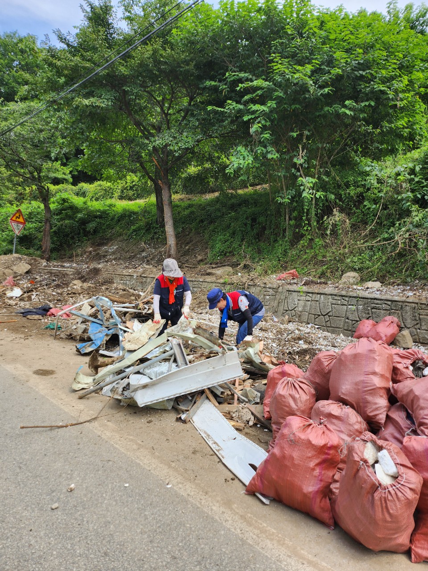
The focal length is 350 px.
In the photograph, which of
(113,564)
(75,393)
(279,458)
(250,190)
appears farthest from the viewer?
(250,190)

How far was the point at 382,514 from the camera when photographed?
174cm

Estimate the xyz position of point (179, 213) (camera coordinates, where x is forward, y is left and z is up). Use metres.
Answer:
(14.37, 1.43, 2.98)

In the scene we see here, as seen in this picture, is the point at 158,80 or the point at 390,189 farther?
the point at 158,80

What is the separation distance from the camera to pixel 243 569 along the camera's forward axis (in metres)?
1.82

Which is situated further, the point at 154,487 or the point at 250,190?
the point at 250,190

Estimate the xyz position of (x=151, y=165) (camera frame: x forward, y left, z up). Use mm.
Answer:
(13930, 2512, 4800)

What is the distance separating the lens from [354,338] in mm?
5781

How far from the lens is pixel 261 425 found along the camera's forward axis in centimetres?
332

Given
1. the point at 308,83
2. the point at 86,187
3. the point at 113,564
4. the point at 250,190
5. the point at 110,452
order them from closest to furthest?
the point at 113,564 → the point at 110,452 → the point at 308,83 → the point at 250,190 → the point at 86,187

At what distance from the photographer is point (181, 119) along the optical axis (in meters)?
11.4

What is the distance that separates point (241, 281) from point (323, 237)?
2.43 m

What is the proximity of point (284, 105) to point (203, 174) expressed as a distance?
537cm

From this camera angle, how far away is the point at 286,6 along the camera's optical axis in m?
8.28

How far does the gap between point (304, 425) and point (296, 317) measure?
5255mm

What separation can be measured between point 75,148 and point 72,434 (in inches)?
472

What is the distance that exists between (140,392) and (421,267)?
5872mm

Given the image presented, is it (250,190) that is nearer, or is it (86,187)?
(250,190)

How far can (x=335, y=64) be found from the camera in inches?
310

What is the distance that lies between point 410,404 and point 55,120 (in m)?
12.0

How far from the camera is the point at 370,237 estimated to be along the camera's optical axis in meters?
7.96

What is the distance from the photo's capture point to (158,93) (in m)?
10.7

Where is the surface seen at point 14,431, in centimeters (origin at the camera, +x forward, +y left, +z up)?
(315, 181, -132)
